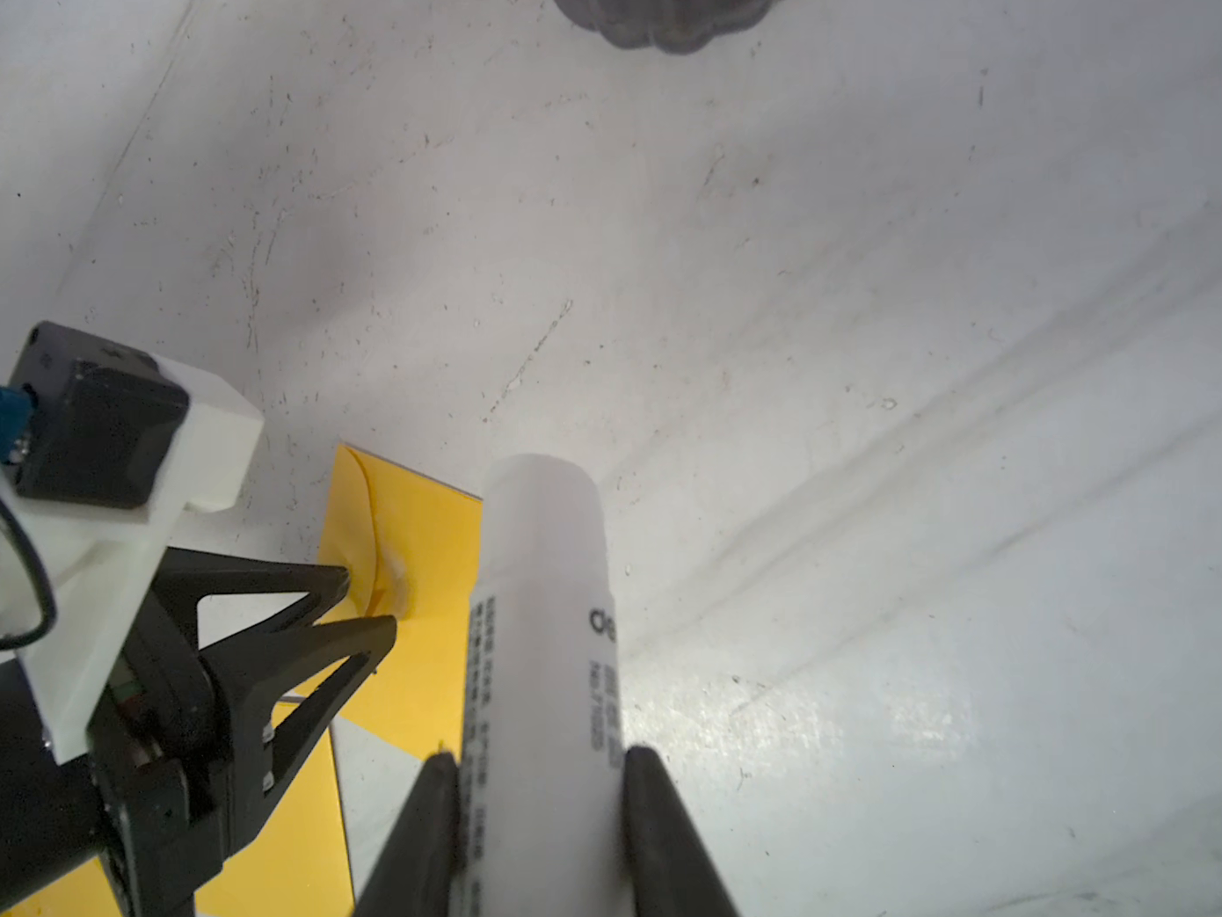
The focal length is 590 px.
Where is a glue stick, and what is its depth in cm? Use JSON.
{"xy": [542, 892], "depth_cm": 6.8}
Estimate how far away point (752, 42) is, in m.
0.19
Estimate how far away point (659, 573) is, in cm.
21.2
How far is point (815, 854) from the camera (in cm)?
20.2
